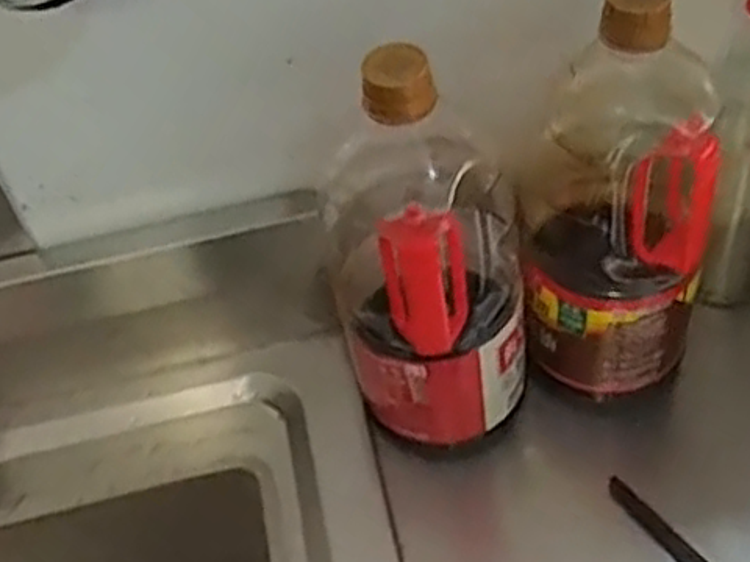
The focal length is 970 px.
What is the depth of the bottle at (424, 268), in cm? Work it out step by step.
Edges: (404, 43), (439, 445)
Actual span: about 23.4 cm
Span in pixels = sqrt((439 - 404)^2 + (445 - 43)^2) = 404 px
Distance = focal length * actual span / span in pixels = 970 * 23.4 / 404 = 56.2 cm
